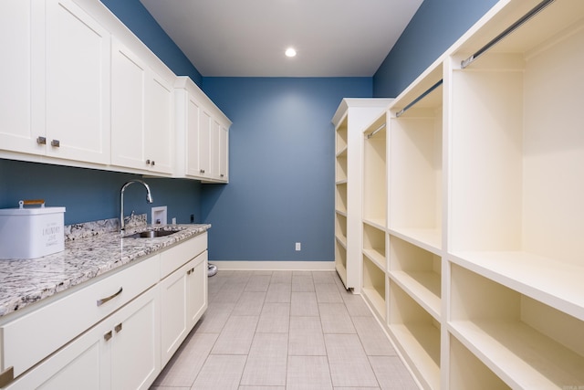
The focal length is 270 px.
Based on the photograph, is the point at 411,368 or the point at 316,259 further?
the point at 316,259

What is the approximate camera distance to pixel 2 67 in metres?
0.98

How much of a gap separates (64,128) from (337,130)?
124 inches

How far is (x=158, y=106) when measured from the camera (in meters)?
2.12

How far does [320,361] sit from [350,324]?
0.61 metres

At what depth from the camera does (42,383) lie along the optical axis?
0.82 m

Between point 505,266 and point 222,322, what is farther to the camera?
point 222,322

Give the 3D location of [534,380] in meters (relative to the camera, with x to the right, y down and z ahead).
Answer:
(0.81, 0.62, 0.89)

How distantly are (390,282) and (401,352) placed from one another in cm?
48

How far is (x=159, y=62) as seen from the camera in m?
2.08

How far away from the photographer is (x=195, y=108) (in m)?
2.70

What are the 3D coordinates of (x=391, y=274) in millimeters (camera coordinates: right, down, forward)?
(783, 622, 2078)

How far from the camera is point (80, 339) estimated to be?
0.98 meters

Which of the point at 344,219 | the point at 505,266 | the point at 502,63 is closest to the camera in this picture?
the point at 505,266

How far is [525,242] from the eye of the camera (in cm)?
127

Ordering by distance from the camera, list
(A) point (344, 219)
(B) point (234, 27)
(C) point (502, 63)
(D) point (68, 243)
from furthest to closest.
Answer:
(A) point (344, 219) > (B) point (234, 27) > (D) point (68, 243) > (C) point (502, 63)

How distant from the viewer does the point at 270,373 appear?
170cm

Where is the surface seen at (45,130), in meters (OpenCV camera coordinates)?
(-1.07, -0.28, 1.15)

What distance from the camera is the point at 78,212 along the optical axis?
5.67 feet

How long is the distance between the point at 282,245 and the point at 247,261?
583 millimetres

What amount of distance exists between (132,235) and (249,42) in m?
2.46

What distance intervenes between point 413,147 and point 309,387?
1.84 m
